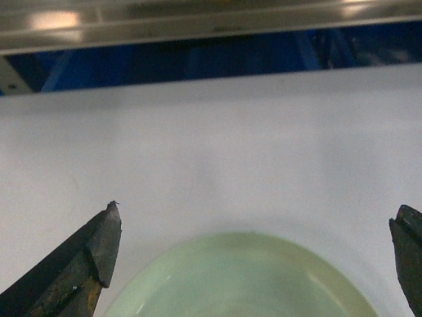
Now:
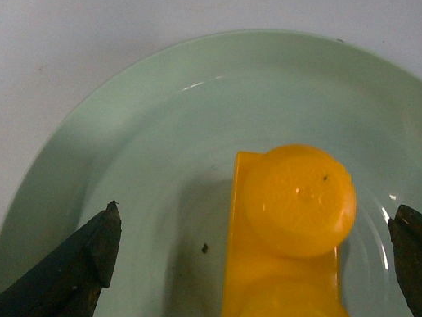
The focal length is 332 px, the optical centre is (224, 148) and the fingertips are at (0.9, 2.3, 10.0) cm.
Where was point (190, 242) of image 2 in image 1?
out of view
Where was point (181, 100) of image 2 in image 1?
[167, 285]
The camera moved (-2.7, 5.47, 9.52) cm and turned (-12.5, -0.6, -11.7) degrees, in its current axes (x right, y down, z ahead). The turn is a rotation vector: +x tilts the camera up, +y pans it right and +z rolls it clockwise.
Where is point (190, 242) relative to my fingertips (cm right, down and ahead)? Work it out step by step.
Same point in image 1: out of view, so can't triangulate
Depth ≈ 12.2 cm
Right of the camera = (x - centre x) × depth / focal length = (190 - 224) × 12.2 / 332 = -1.2 cm
Down from the camera = (y - centre y) × depth / focal length = (242 - 148) × 12.2 / 332 = 3.5 cm
Offset = (right, down, depth) - fingertips = (-1.2, 3.5, 12.2) - (0.9, 2.3, 10.0) = (-2.1, 1.2, 2.2) cm
Between the fingers? no
